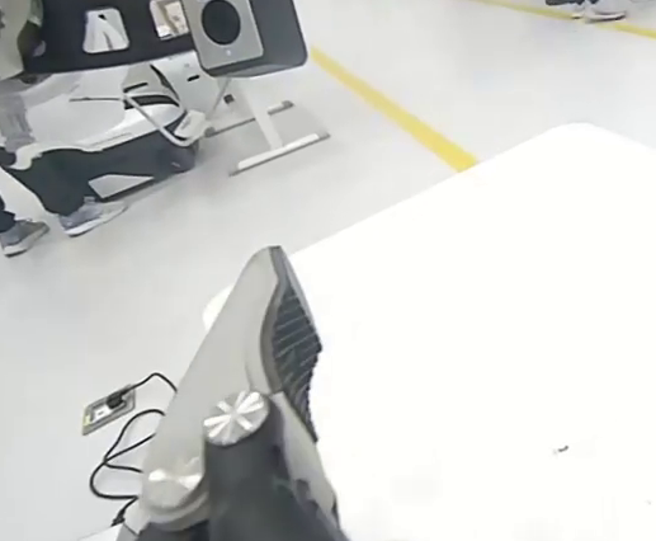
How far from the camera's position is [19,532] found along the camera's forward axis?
1.716m

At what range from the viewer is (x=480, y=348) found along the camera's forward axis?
1.780 ft

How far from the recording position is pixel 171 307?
7.498ft

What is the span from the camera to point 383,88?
3.434 m

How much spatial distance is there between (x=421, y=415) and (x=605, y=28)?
3.262m

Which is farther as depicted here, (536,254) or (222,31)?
(536,254)

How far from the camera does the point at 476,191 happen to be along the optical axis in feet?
2.529

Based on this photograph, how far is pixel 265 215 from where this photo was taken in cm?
261.9

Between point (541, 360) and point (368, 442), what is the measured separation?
16.2 cm

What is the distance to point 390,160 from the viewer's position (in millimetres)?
2593

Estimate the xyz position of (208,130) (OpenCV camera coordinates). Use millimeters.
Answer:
(-609, -809, 3657)

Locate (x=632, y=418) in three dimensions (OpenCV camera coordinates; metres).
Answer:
(0.230, 0.121, 0.407)

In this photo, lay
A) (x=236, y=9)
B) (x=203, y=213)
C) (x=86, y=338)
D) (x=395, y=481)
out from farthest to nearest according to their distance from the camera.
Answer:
(x=203, y=213) > (x=86, y=338) > (x=395, y=481) > (x=236, y=9)

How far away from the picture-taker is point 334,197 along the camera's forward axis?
8.255ft

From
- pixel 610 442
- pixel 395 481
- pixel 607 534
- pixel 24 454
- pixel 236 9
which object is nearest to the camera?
pixel 236 9

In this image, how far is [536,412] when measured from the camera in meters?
0.459

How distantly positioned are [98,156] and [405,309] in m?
2.679

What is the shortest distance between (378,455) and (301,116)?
314.7 centimetres

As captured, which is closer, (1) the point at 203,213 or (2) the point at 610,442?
(2) the point at 610,442

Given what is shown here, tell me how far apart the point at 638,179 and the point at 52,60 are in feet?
1.952

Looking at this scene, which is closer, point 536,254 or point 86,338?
point 536,254

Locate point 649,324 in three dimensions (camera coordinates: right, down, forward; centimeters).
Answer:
(28.5, 5.5, 46.6)

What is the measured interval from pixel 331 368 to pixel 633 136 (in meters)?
1.864
